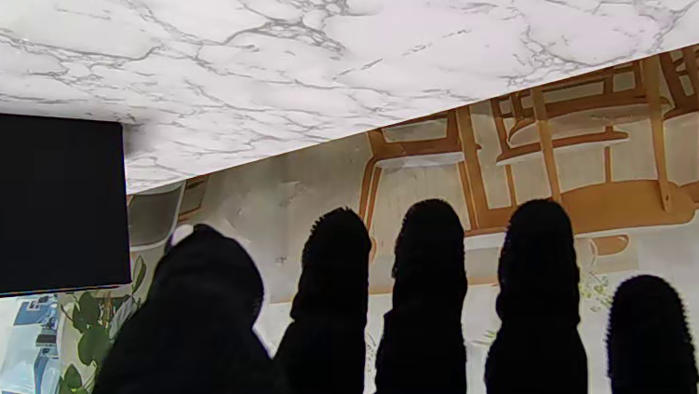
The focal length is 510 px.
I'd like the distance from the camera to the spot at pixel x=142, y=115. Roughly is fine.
48 cm.
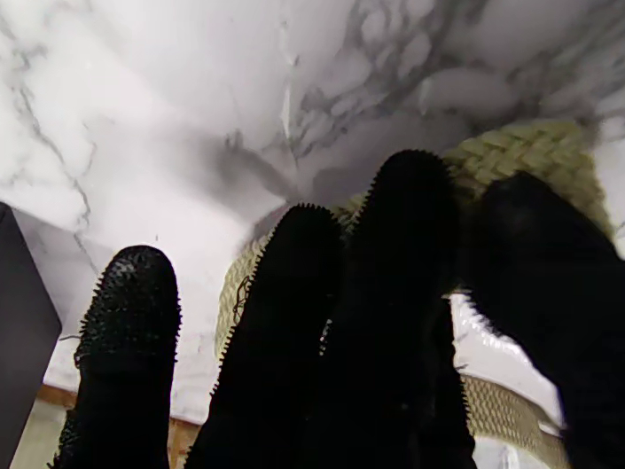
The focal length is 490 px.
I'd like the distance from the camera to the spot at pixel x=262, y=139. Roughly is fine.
13 cm.
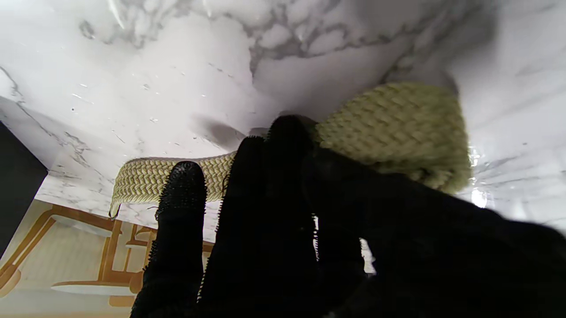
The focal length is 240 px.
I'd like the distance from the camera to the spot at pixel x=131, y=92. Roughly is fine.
12 cm.
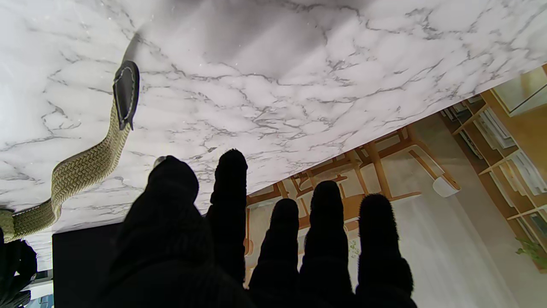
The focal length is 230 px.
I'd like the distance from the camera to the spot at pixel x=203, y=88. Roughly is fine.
18 cm.
